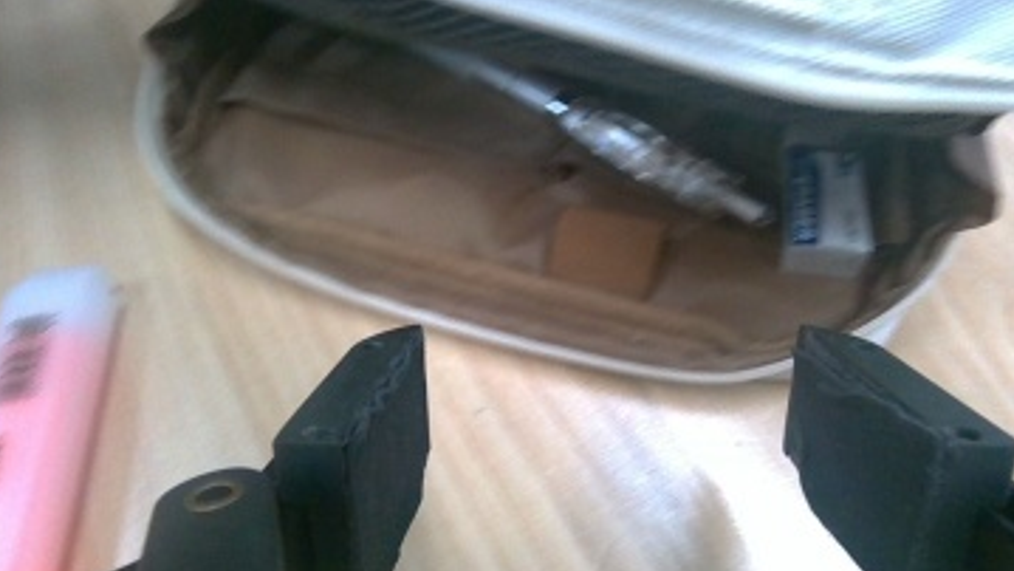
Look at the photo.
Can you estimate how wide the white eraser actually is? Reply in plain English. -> About 0.019 m across.
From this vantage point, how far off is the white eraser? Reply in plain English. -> The camera is 0.152 m from the white eraser.
